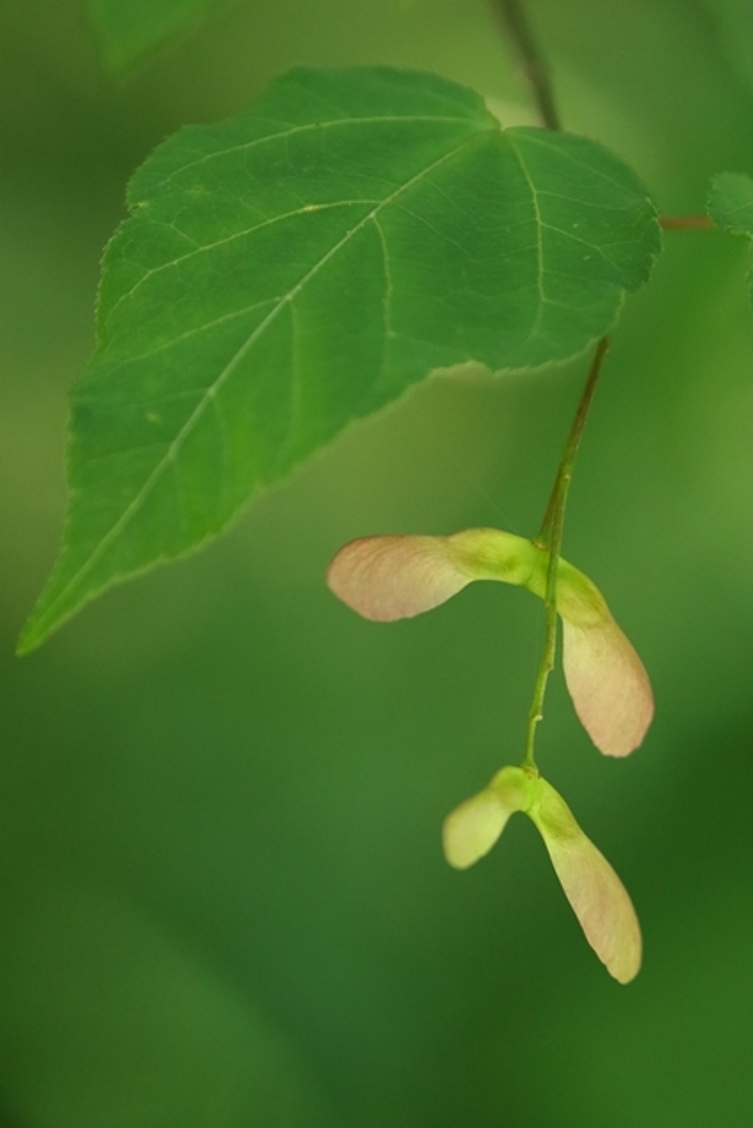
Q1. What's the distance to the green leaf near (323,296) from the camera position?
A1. 161 mm

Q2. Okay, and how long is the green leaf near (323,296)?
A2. 68 mm

